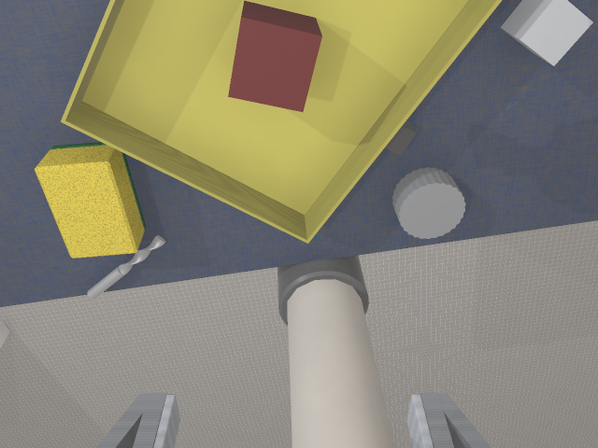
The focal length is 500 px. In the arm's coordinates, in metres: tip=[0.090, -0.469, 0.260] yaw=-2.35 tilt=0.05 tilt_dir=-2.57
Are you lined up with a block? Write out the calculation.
Block: at (275, 57)
Spot straight below the gripper: (275, 46)
Gap right in the image ≈ 0.000 m
Gap up in the image ≈ -0.007 m
Image right, in the arm's axes = (cos(yaw), sin(yaw)) = (cos(-2.35), sin(-2.35)) = (-0.703, -0.711)
Image up, in the arm's axes = (-sin(yaw), cos(yaw)) = (0.711, -0.703)
Move = gap right × image right + gap up × image up = 0.000 × (-0.703, -0.711) + (-0.007) × (0.711, -0.703) = (-0.005, 0.005) m
Goal = tip + move = (0.090, -0.469) + (-0.005, 0.005) = (0.085, -0.464) m
Distance to move = √((-0.005)² + 0.005²) = 0.007 m
Lined up (within 0.02 m)? 0.007 < 0.02, so yes
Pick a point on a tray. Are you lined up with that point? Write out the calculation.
Tray: at (252, 148)
Spot straight below the gripper: (275, 46)
Gap right in the image ≈ -0.020 m
Gap up in the image ≈ -0.096 m
Image right, in the arm's axes = (cos(yaw), sin(yaw)) = (cos(-2.35), sin(-2.35)) = (-0.703, -0.711)
Image up, in the arm's axes = (-sin(yaw), cos(yaw)) = (0.711, -0.703)
Move = gap right × image right + gap up × image up = -0.020 × (-0.703, -0.711) + (-0.096) × (0.711, -0.703) = (-0.054, 0.082) m
Goal = tip + move = (0.090, -0.469) + (-0.054, 0.082) = (0.036, -0.387) m
Distance to move = √((-0.054)² + 0.082²) = 0.098 m
Lined up (within 0.02 m)? 0.098 ≥ 0.02, so no
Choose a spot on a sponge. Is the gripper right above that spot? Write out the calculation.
Sponge: at (92, 199)
Spot straight below the gripper: (275, 46)
Gap right in the image ≈ -0.144 m
Gap up in the image ≈ -0.119 m
Image right, in the arm's axes = (cos(yaw), sin(yaw)) = (cos(-2.35), sin(-2.35)) = (-0.703, -0.711)
Image up, in the arm's axes = (-sin(yaw), cos(yaw)) = (0.711, -0.703)
Move = gap right × image right + gap up × image up = -0.144 × (-0.703, -0.711) + (-0.119) × (0.711, -0.703) = (0.017, 0.186) m
Goal = tip + move = (0.090, -0.469) + (0.017, 0.186) = (0.107, -0.283) m
Distance to move = √(0.017² + 0.186²) = 0.187 m
Lined up (within 0.02 m)? 0.187 ≥ 0.02, so no
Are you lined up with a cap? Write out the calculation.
Cap: at (428, 203)
Spot straight below the gripper: (275, 46)
Gap right in the image ≈ 0.126 m
Gap up in the image ≈ -0.137 m
Image right, in the arm's axes = (cos(yaw), sin(yaw)) = (cos(-2.35), sin(-2.35)) = (-0.703, -0.711)
Image up, in the arm's axes = (-sin(yaw), cos(yaw)) = (0.711, -0.703)
Move = gap right × image right + gap up × image up = 0.126 × (-0.703, -0.711) + (-0.137) × (0.711, -0.703) = (-0.186, 0.007) m
Goal = tip + move = (0.090, -0.469) + (-0.186, 0.007) = (-0.096, -0.462) m
Distance to move = √((-0.186)² + 0.007²) = 0.186 m
Lined up (within 0.02 m)? 0.186 ≥ 0.02, so no
